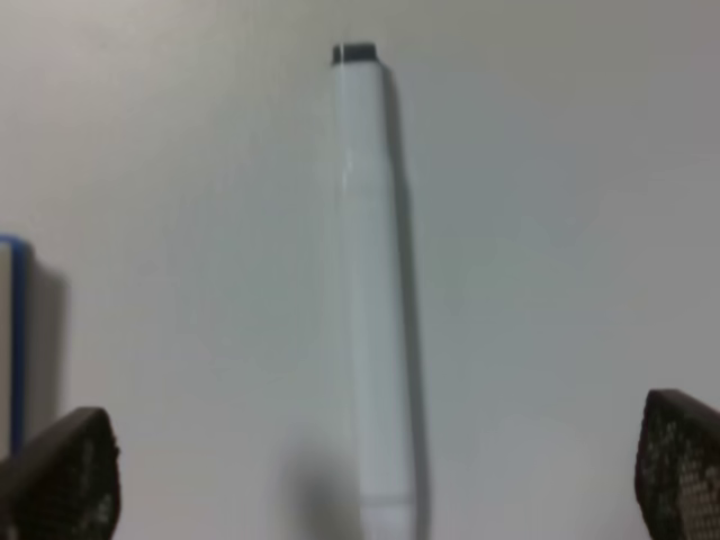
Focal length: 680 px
[request] The spot at x=479, y=507 — depth? Answer in a sentence.
[reply] I'd estimate 7.6 inches.
[request] Quick one: depth of the spot at x=330, y=206? Tell me briefly.
[reply] About 7.6 inches from the camera.
[request] Find the distance between the spot at x=621, y=219 and the camera. Answer in a sentence.
[reply] The depth is 7.8 inches.
[request] How far into the scene is the spot at x=287, y=73, counting from the camera? Tell me briefly.
[reply] Close to 7.6 inches.
[request] dist the spot at x=144, y=311 to the spot at x=621, y=219? Tell me briefly.
[reply] About 5.3 inches.
[request] Checking: how far is the spot at x=170, y=32 from my camera right now? Answer in a sentence.
[reply] I'd estimate 7.4 inches.
[request] Please estimate how far the spot at x=479, y=507 lies from the spot at x=170, y=32. Tell me briefly.
[reply] Straight line: 6.2 inches.
[request] Please determine how far apart the spot at x=287, y=73 and the spot at x=642, y=278 are. Tell me briefly.
[reply] approx 4.6 inches
